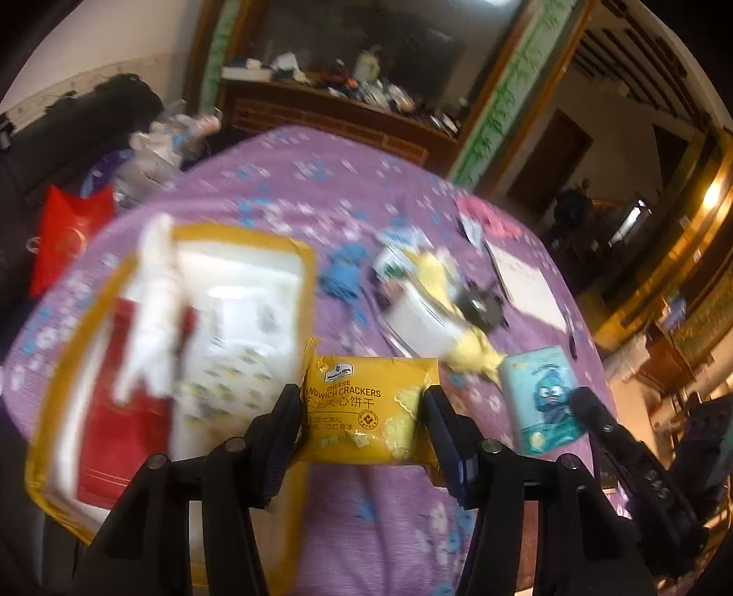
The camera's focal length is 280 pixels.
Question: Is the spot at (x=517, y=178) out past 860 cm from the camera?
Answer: no

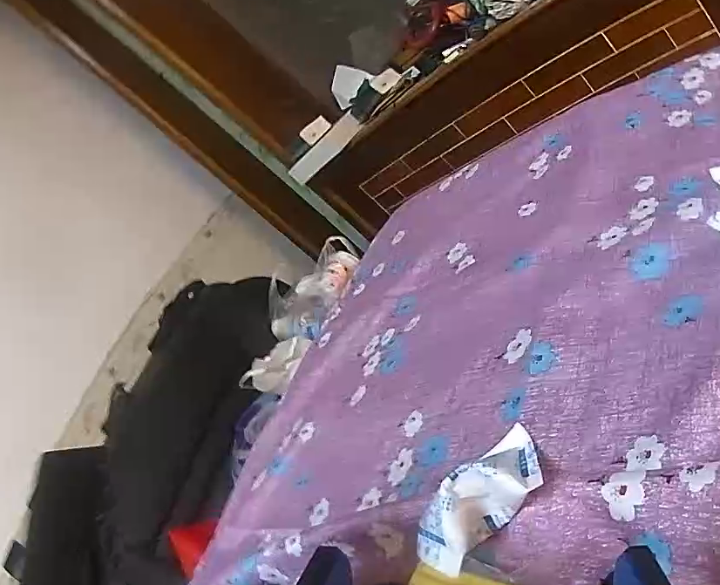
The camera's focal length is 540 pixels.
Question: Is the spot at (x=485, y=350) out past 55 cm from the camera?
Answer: no

